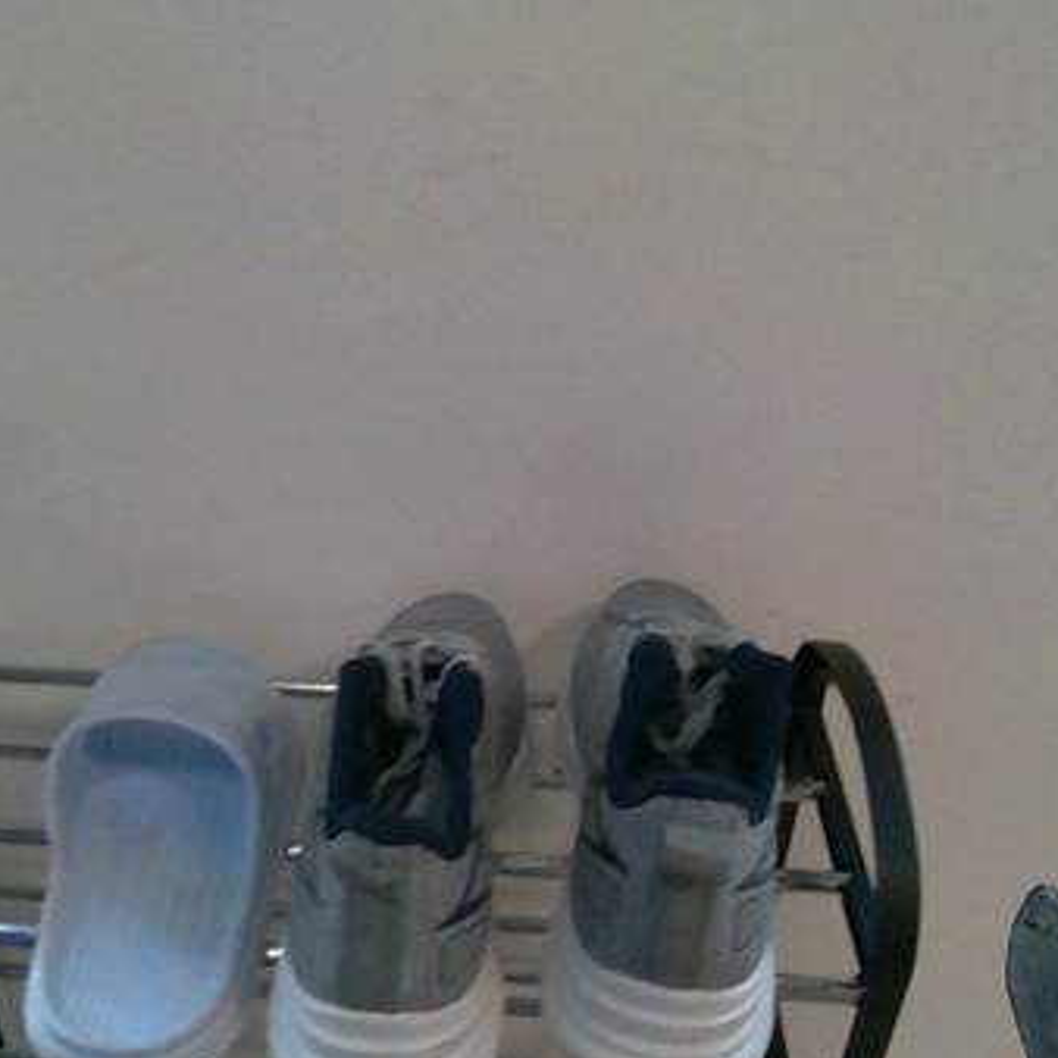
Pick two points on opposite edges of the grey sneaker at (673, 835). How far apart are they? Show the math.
Physical size ≈ 6.7 cm
Endpoints: (580, 827), (773, 845)
Size in the image = sqrt((773 - 580)^2 + (845 - 827)^2) = 194 px
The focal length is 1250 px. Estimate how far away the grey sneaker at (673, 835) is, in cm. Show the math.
Distance from the camera = focal length * physical size / size in the image = 1250 * 6.7 / 194 = 43.2 cm
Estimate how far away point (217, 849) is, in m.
0.49
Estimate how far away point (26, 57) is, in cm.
52.4
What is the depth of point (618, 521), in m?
0.59
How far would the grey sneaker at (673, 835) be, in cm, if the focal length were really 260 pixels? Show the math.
Distance from the camera = focal length * physical size / size in the image = 260 * 6.7 / 194 = 9.0 cm
